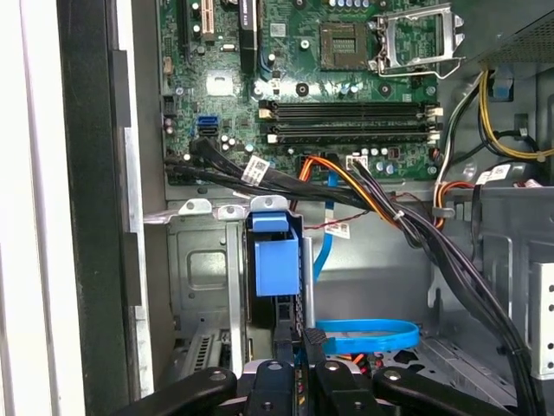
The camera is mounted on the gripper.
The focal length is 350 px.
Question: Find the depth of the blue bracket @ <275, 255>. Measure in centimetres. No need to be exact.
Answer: 16 centimetres

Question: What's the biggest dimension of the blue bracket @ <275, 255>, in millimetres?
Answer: 40 millimetres

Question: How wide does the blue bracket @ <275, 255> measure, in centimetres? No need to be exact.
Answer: 2 centimetres

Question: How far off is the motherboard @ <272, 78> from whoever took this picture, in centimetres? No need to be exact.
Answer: 30 centimetres

